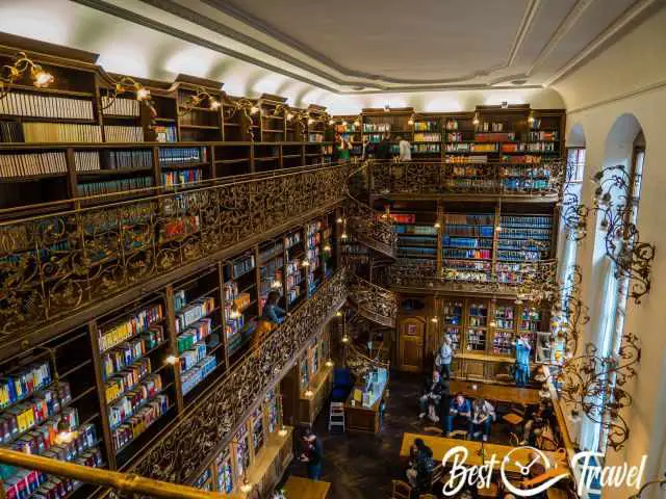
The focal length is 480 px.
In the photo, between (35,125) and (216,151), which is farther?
(216,151)

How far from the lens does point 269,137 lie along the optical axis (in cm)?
1006

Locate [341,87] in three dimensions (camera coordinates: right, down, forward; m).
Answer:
(0.22, -3.95, 11.71)

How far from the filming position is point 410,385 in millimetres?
11859

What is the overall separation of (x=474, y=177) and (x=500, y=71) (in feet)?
9.61

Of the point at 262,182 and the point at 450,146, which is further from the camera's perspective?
the point at 450,146

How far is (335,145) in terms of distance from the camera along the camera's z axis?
1214cm

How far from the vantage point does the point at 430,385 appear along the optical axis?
10664mm

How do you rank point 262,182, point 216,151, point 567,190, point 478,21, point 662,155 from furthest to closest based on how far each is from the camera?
point 567,190, point 216,151, point 262,182, point 478,21, point 662,155

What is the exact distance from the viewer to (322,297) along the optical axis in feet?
29.8

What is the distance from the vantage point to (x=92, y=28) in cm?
520

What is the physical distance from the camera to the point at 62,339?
4.44 m

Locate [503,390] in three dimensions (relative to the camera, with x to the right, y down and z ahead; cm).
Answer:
(381, 316, 1073)

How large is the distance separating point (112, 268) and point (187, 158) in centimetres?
330

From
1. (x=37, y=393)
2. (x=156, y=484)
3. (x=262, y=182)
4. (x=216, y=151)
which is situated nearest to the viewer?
(x=156, y=484)

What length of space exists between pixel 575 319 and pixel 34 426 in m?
7.71

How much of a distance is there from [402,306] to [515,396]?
3465 millimetres

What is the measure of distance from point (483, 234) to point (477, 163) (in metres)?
1.92

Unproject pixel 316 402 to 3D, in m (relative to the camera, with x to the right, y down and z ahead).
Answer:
(-0.35, 3.31, 10.35)

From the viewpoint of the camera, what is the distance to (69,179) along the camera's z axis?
4363 mm

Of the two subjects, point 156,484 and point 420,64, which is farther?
point 420,64

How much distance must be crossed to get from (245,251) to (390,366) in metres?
7.27

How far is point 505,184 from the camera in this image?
1136cm
